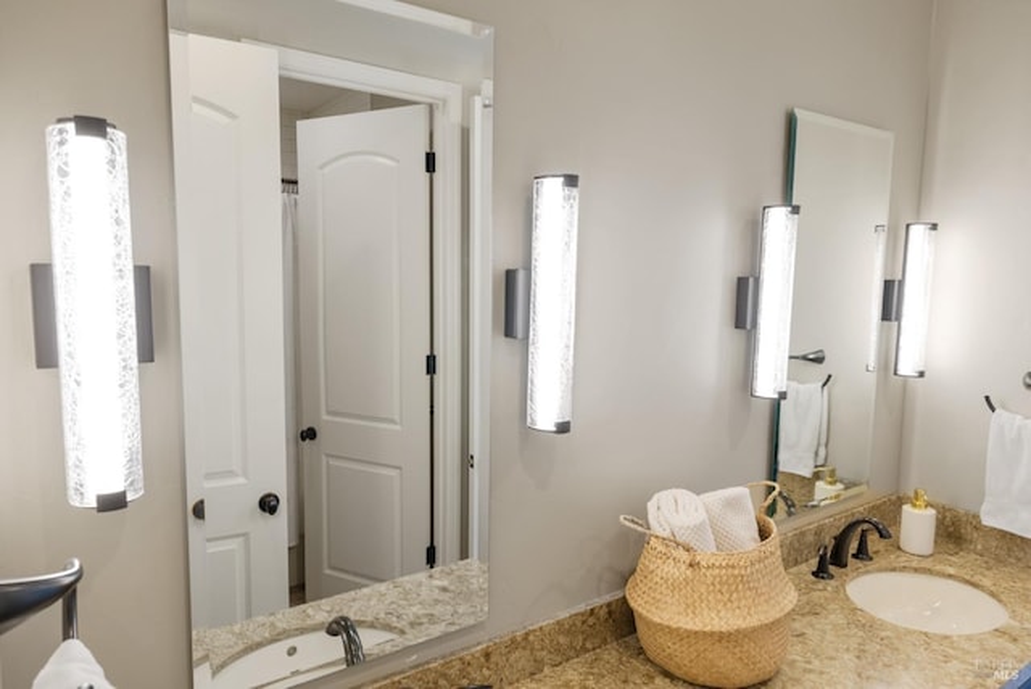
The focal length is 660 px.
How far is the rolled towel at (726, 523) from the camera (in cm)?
138.1
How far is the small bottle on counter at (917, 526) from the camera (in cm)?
194.7
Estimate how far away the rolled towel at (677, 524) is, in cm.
129.9
